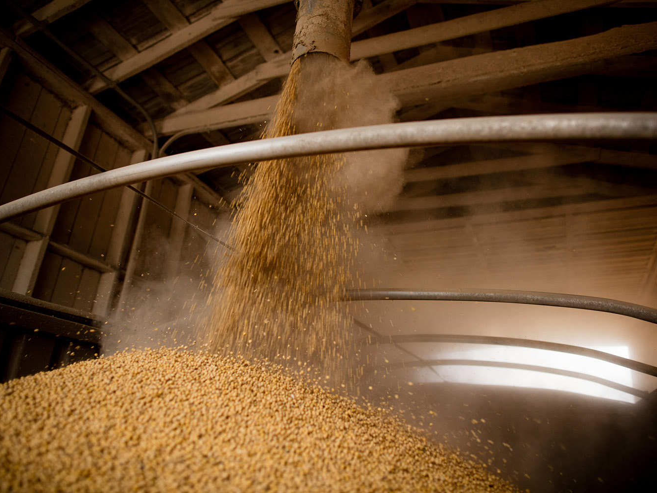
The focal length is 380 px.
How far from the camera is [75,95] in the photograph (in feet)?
10.0

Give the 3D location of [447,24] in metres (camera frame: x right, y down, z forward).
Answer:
(0.79, -1.46, 2.47)

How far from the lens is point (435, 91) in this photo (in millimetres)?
2515

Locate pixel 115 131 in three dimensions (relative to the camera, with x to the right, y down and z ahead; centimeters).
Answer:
(-186, -101, 339)

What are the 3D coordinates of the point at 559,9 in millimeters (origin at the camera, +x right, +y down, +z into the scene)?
(1388, -1424, 2231)

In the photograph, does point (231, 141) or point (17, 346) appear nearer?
point (17, 346)

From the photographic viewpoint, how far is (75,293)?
2919 millimetres

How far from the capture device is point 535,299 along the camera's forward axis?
5.51 feet

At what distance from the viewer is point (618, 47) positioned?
210cm

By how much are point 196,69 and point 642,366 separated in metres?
3.71

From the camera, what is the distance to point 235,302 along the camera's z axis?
1.61m

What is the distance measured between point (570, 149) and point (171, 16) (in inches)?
138

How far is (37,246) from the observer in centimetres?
264

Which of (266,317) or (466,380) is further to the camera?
(466,380)

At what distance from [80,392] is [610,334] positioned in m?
8.92

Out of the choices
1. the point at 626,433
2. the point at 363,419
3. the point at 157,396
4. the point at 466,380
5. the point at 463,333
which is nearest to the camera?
the point at 157,396

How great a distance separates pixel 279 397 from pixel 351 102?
1312 millimetres

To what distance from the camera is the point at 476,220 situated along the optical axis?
4.27 meters

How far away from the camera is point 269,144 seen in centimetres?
85

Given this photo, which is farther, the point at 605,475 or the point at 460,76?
the point at 460,76

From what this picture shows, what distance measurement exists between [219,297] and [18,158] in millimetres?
2067

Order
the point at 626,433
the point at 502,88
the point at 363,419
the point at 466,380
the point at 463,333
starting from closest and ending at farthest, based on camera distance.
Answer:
the point at 363,419 < the point at 626,433 < the point at 502,88 < the point at 466,380 < the point at 463,333

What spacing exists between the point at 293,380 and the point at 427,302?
4.09 meters
